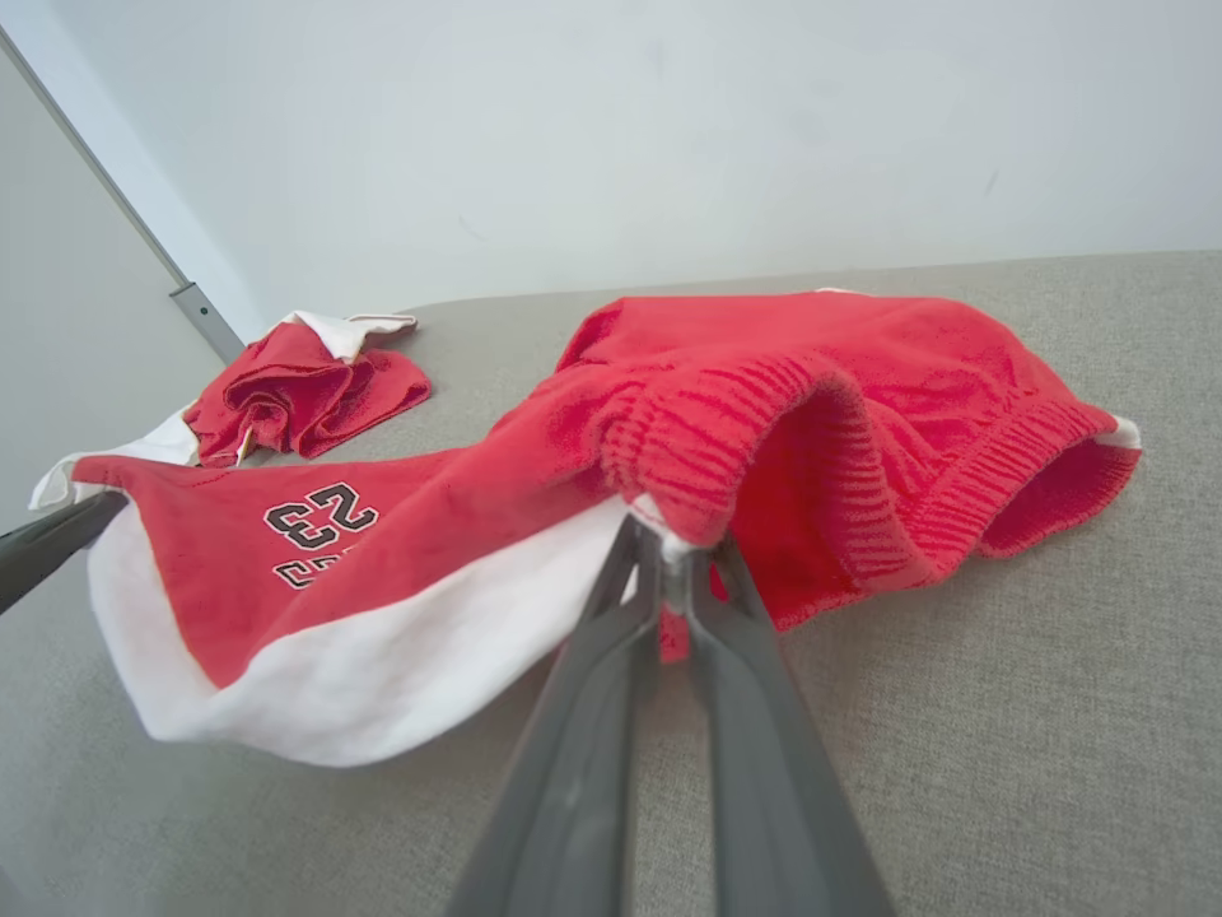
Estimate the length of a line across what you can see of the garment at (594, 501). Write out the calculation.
Real span ≈ 27.7 cm
Edges: (108, 645), (1046, 368)
Span in the image = √((1046 - 108)² + (645 - 368)²) = 978 px
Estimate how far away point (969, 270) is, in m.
0.346
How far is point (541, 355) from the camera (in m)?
0.384
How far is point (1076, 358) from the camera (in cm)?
25.1
